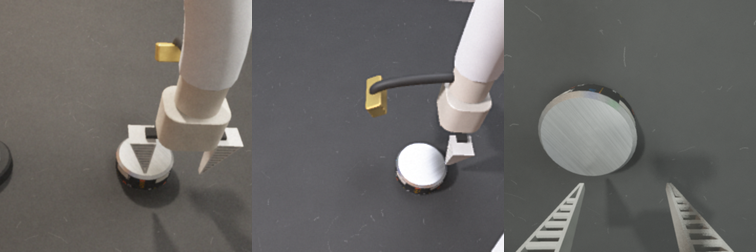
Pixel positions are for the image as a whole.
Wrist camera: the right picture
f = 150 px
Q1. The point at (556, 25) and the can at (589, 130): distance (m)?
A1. It's about 0.088 m.

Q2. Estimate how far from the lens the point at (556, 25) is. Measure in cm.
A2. Maybe 12.4 cm.

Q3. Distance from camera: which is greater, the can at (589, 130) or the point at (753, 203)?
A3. Looks like the point at (753, 203).

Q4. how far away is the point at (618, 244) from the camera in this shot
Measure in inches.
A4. The point at (618, 244) sits about 10.4 in away.

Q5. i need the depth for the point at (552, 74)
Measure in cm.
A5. It's about 14.1 cm away.

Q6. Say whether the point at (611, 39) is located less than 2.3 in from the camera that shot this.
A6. no

